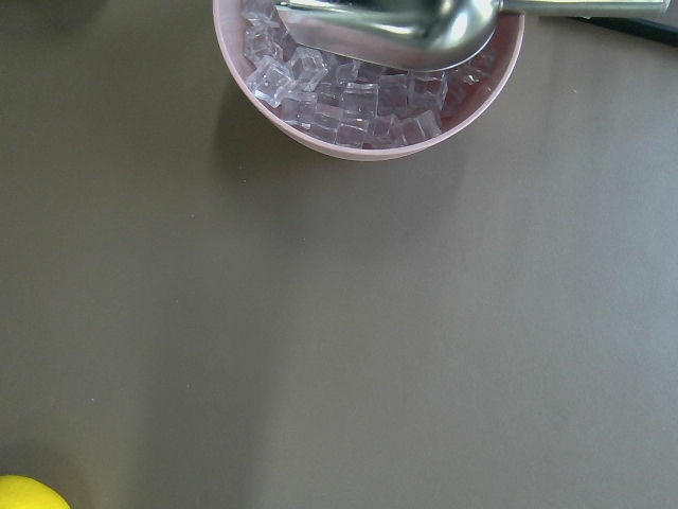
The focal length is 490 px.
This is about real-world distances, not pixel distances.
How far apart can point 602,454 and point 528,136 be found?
10.18 inches

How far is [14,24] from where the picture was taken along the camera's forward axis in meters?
0.397

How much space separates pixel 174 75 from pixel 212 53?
0.119 ft

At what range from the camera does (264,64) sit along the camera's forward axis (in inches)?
13.28

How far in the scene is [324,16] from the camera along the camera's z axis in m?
0.323

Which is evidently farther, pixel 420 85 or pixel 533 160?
pixel 533 160

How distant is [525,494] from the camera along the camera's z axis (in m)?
0.373

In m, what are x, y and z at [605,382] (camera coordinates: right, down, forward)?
(0.209, 0.102, 0.385)

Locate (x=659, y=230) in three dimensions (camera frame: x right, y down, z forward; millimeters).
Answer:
(262, -18, 401)

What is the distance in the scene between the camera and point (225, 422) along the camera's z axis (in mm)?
371

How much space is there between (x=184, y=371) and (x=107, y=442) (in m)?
0.076

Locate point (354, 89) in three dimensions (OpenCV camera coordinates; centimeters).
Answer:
(1.0, -11.5, 34.6)

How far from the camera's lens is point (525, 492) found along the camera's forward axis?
0.373m

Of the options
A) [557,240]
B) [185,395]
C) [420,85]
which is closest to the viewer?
[420,85]

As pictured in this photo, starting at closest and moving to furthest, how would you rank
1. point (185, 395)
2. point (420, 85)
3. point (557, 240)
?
1. point (420, 85)
2. point (185, 395)
3. point (557, 240)

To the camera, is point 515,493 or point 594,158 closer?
point 515,493

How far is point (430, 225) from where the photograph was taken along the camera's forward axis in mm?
394

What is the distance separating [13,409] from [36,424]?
0.069 feet

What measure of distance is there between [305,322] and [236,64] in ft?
0.630

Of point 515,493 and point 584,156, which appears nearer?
point 515,493

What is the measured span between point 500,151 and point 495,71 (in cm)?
8.8

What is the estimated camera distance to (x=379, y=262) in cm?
38.9

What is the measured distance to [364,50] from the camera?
32.4 centimetres
